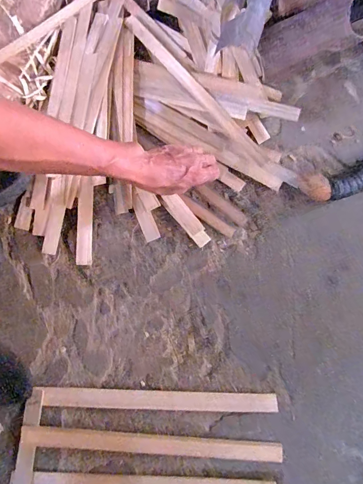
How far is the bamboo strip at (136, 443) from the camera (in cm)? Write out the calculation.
Endpoints: (21, 435), (283, 453)
True span ≈ 34.4 cm
Span in pixels = √((283 − 21)² + (453 − 435)²) = 263 px
Focal length ≈ 340 px
Depth = focal length × true span / span in pixels = 340 × 34.4 / 263 = 44.5 cm
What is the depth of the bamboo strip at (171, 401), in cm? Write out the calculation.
Endpoints: (39, 397), (277, 405)
True span ≈ 32.5 cm
Span in pixels = √((277 − 39)² + (405 − 397)²) = 238 px
Depth = focal length × true span / span in pixels = 340 × 32.5 / 238 = 46.4 cm
